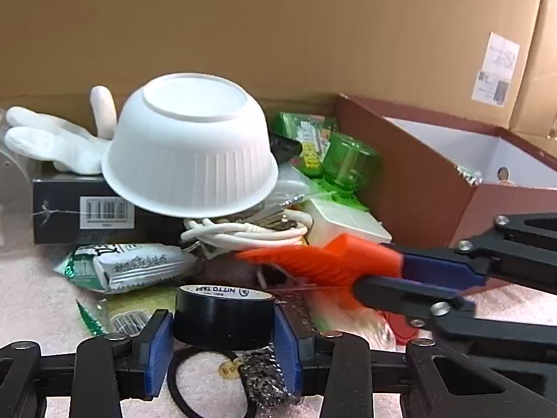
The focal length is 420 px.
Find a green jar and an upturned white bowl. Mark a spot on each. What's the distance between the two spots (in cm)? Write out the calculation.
Green jar: at (350, 162), depth ≈ 32.1 cm
Upturned white bowl: at (191, 153), depth ≈ 22.6 cm
Offset across the image ≈ 11.9 cm
Depth offset = 32.1 - 22.6 = 9.5 cm
Total distance = sqrt(offset across the image^2 + depth offset^2) = sqrt(11.9^2 + 9.5^2) = 15.2 cm
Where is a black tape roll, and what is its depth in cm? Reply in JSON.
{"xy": [223, 314], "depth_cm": 12.7}
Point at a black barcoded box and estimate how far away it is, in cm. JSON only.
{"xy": [85, 210], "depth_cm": 26.3}
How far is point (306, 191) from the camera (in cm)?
26.0
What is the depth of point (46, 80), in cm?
30.4
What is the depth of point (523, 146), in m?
0.438
